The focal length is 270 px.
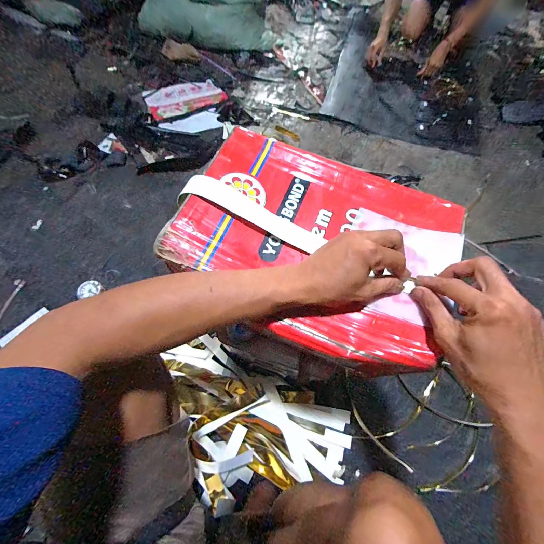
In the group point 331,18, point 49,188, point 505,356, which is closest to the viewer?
point 505,356

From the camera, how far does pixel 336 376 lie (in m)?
0.707

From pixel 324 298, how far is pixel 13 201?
1.137 m

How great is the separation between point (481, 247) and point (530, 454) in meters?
0.892

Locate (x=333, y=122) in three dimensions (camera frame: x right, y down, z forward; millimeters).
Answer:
(270, -657, 1165)

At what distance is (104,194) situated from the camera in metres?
0.894

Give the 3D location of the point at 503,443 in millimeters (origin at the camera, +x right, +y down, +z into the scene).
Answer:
(199, 147, 227)

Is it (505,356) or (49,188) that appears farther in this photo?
(49,188)

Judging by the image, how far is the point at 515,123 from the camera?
119.2cm

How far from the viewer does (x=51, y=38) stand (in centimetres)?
126.3

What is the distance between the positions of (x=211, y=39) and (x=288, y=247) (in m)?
1.391

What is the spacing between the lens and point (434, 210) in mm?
361

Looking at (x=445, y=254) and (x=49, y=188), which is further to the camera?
(x=49, y=188)

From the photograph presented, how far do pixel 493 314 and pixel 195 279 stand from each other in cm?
27.2

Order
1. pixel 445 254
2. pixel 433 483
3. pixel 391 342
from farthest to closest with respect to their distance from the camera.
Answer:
pixel 433 483 → pixel 445 254 → pixel 391 342

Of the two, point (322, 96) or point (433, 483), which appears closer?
point (433, 483)

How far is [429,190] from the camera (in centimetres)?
101.3

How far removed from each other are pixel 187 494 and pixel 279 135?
3.688ft

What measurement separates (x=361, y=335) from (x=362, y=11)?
6.738 feet

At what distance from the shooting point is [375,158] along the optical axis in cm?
109.1

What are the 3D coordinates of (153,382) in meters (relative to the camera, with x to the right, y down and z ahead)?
(-0.156, 0.145, 0.349)

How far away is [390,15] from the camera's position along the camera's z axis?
1.215 m

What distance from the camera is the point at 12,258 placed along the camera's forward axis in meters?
0.738
